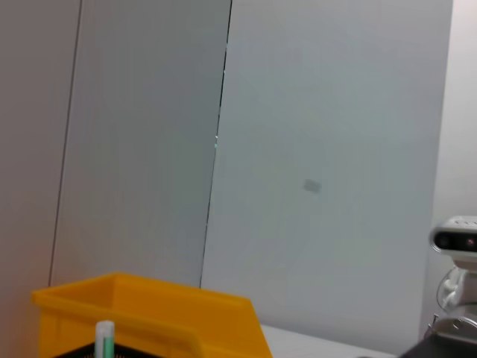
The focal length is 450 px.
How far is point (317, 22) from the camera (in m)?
0.84
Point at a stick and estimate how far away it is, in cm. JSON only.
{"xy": [105, 339], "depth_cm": 36.1}
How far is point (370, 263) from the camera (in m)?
0.80
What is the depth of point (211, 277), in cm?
89.0
